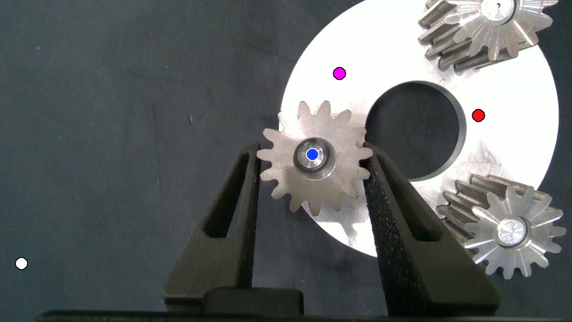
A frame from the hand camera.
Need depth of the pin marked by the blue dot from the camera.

Roughly 116 mm.

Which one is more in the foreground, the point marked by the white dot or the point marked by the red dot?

The point marked by the red dot is nearer.

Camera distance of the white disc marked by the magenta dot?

I'd say 149 mm.

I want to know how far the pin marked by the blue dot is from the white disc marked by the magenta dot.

Straight line: 56 mm.

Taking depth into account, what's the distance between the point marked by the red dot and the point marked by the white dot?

That's roughly 278 mm.

